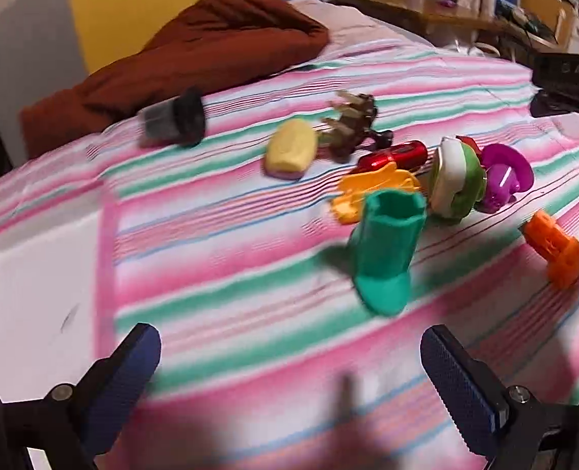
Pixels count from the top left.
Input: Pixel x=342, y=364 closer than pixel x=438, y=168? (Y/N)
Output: Y.
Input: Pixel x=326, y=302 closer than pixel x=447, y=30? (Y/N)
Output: Y.
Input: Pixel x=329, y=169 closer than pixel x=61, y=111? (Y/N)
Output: Y.
